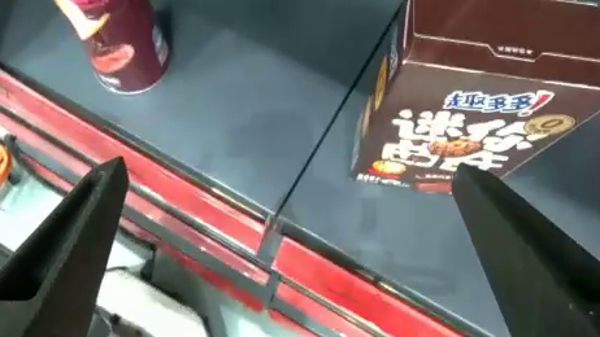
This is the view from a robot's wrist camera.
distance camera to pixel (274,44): 354 millimetres
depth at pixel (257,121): 333 millimetres
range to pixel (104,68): 299 millimetres
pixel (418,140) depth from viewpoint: 251 millimetres
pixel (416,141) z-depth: 253 millimetres
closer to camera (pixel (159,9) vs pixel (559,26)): Pixel (559,26)
